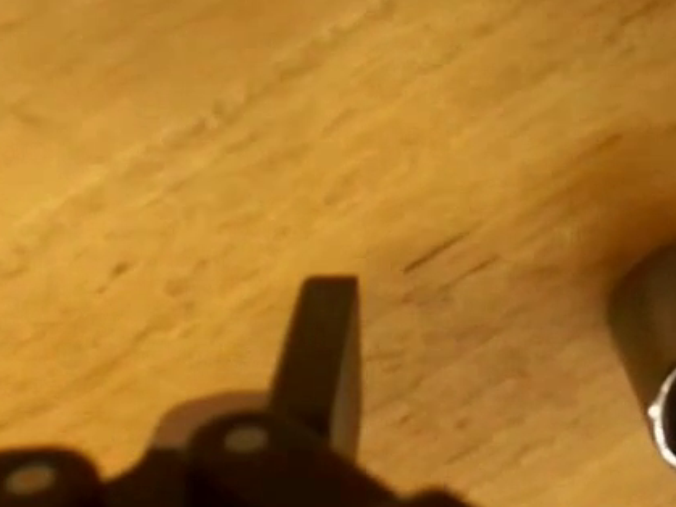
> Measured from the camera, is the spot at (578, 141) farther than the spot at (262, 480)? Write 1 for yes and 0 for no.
1
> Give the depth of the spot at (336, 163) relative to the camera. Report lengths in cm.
17.1 cm
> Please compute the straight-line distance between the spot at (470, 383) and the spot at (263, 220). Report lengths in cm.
4.3 cm
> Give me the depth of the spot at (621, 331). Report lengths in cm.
17.5 cm
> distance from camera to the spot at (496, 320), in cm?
18.2 cm
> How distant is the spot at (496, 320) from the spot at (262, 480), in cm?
7.9 cm
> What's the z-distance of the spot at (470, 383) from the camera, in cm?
18.8 cm
